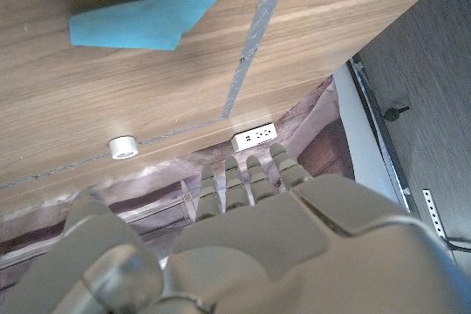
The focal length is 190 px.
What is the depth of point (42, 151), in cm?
27.1
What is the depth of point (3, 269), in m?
0.53
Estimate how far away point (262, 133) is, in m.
0.63
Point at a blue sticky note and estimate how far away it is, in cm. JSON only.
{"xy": [146, 24], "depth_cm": 13.7}
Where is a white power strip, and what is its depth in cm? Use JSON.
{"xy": [252, 138], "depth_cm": 63.0}
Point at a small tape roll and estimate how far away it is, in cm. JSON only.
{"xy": [124, 151], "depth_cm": 31.8}
